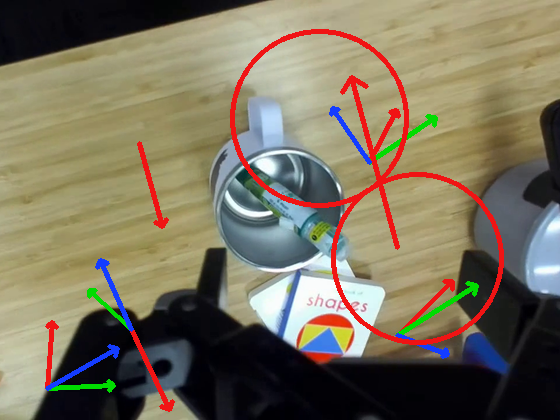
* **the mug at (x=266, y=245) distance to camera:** 33.2 cm
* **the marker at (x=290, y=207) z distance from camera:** 30.2 cm
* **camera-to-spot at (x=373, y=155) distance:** 39.2 cm
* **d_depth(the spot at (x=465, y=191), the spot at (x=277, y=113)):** 14.0 cm
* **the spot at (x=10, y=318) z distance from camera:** 37.6 cm
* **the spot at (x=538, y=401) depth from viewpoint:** 7.6 cm
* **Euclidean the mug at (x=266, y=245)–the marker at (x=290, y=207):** 4.5 cm
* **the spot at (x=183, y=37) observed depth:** 32.9 cm
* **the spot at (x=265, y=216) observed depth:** 37.5 cm
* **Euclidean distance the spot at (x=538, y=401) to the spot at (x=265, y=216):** 30.5 cm
